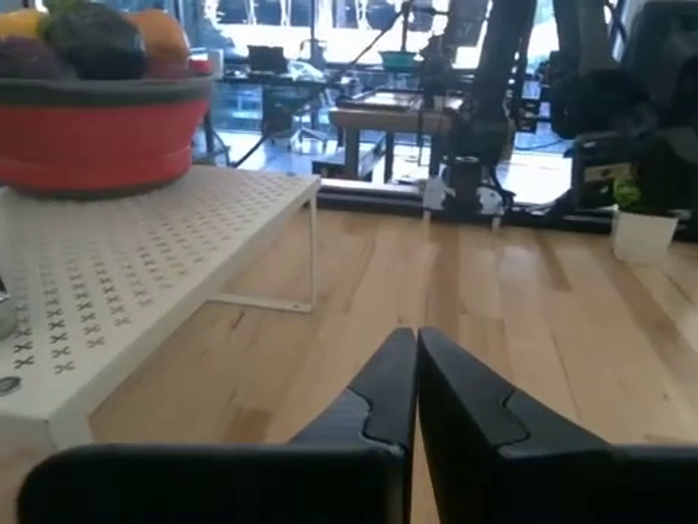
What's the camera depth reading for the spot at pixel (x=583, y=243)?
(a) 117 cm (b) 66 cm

(b) 66 cm

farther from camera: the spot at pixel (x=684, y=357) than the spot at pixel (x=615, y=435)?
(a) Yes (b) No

(a) Yes

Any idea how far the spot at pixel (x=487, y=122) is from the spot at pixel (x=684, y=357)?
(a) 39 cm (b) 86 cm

(a) 39 cm

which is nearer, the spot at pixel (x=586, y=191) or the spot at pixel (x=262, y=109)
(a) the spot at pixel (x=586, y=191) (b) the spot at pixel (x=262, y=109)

(a) the spot at pixel (x=586, y=191)

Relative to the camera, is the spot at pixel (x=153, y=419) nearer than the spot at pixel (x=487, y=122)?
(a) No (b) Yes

(b) Yes

